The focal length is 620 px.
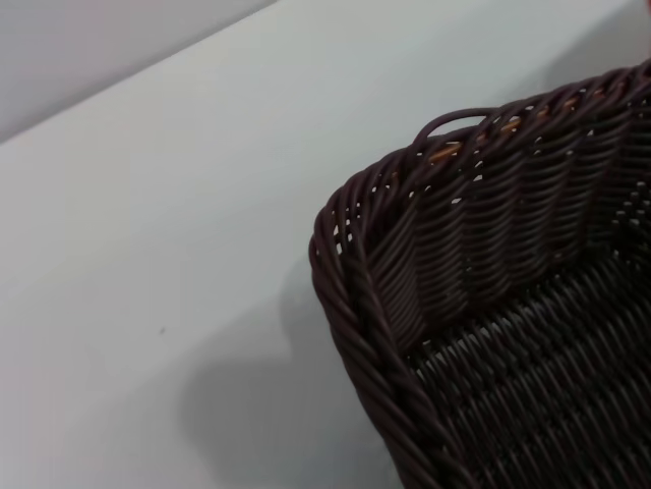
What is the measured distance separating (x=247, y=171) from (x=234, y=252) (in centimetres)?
5.6

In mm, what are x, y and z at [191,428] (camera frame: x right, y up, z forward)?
(-63, -91, 312)

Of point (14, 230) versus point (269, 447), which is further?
point (14, 230)

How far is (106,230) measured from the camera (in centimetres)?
37.1

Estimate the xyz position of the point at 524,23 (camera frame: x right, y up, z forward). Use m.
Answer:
(0.138, 0.150, 0.421)

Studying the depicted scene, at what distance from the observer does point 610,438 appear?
11.94 inches

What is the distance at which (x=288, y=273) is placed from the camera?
13.69 inches

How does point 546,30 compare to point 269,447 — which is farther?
point 546,30

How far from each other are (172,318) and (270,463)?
3.76 inches

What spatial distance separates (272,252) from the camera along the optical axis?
13.97 inches

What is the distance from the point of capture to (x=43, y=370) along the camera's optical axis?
1.092 feet

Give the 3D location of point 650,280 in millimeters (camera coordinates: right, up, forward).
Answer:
(180, -18, 340)

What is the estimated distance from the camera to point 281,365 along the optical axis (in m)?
0.323

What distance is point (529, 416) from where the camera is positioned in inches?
12.21

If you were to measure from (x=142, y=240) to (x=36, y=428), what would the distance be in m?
0.114

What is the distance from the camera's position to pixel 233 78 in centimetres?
42.1

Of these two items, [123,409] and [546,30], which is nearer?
[123,409]

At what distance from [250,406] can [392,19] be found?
28.0 centimetres

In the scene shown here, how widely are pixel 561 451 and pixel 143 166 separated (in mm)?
287

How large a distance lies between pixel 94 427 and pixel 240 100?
8.64 inches

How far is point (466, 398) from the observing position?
31.5cm
